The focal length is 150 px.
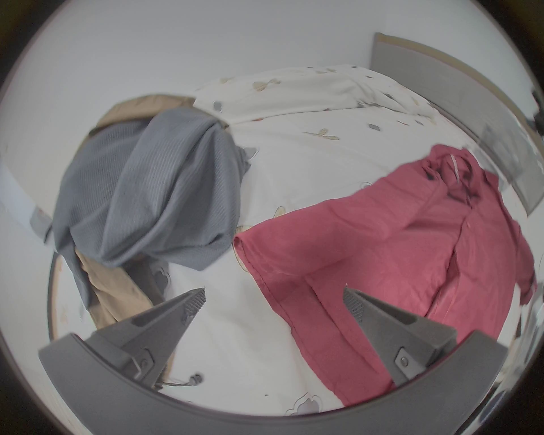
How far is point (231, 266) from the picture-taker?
0.160 m

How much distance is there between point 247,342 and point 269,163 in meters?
0.249

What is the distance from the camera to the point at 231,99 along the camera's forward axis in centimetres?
35.9

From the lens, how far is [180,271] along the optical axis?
0.521 ft

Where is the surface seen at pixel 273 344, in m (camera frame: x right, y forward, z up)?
(0.002, 0.109, -0.115)

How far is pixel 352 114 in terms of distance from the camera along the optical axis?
1.112ft

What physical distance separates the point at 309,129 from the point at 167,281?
39.0 centimetres

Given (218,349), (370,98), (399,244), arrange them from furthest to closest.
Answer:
(370,98)
(399,244)
(218,349)

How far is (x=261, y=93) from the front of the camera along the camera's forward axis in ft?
1.130

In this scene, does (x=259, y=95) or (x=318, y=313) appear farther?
(x=259, y=95)

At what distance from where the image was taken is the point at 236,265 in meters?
0.160

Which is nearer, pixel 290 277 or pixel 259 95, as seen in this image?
pixel 290 277

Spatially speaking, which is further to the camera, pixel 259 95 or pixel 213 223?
pixel 259 95

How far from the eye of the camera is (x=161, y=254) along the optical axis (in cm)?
13.4

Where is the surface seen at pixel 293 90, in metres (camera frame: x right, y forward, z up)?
(0.063, 0.341, 0.371)

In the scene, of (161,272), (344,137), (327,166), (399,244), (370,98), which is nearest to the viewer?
(399,244)

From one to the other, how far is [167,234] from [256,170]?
165 mm

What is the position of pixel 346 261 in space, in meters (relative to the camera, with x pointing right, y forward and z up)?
(0.074, 0.133, -0.043)

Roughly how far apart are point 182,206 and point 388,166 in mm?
321

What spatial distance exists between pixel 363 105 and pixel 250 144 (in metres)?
0.423

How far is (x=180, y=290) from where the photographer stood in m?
0.148

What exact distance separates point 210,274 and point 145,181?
0.118 metres

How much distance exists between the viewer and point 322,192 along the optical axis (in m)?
0.198
